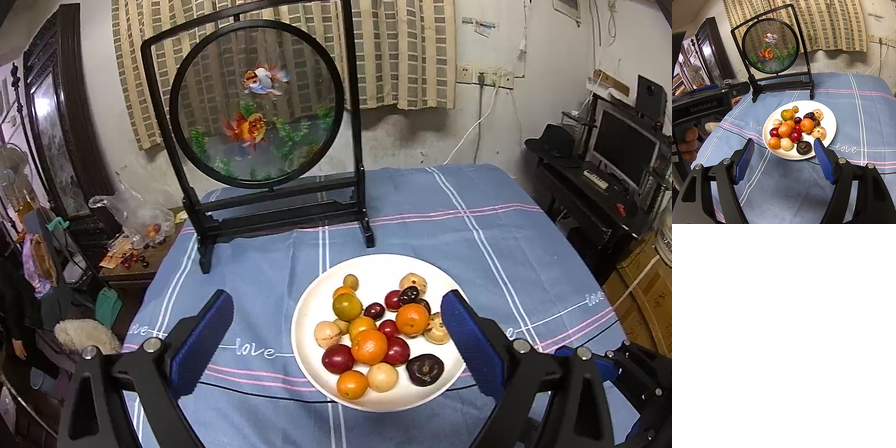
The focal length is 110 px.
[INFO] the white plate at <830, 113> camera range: 34.4 centimetres
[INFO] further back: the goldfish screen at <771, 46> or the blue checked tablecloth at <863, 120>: The goldfish screen
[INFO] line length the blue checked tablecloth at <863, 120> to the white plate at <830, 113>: 13.1 centimetres
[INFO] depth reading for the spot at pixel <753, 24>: 35.9 centimetres
